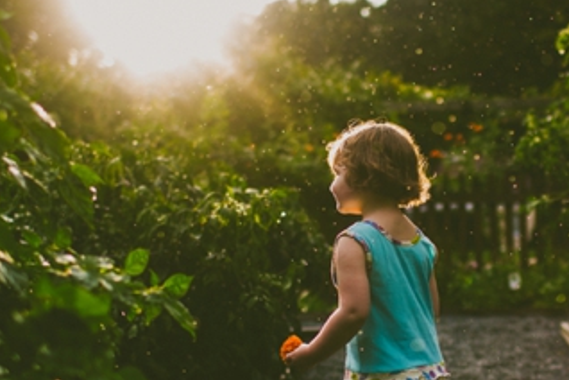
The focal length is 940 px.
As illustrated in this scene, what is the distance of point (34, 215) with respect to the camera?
6.19 ft

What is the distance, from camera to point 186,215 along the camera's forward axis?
4914 mm

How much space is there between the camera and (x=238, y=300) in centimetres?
492

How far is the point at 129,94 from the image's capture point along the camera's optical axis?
37.3 ft

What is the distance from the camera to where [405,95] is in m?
14.7

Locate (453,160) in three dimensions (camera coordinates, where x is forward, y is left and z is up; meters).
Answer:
(11.68, -2.12, 0.37)

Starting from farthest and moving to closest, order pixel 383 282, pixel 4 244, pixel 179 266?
pixel 179 266
pixel 383 282
pixel 4 244

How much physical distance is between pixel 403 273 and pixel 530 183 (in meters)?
8.83

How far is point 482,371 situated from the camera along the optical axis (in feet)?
21.3

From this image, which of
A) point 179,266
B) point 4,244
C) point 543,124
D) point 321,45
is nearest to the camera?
point 4,244

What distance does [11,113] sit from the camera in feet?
4.64

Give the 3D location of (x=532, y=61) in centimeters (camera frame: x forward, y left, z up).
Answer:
(2392, -639, 330)

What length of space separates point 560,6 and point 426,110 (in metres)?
11.8

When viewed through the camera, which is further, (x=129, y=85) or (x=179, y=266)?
(x=129, y=85)

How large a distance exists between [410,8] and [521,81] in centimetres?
406

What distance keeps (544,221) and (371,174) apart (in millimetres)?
3646

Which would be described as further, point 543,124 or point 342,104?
point 342,104

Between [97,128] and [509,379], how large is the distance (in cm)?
583

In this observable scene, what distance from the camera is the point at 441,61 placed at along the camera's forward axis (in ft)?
82.3

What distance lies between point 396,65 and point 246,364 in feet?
70.7

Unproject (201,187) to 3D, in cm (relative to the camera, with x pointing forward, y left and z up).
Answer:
(556, 48, 2)

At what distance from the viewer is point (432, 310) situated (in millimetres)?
3260
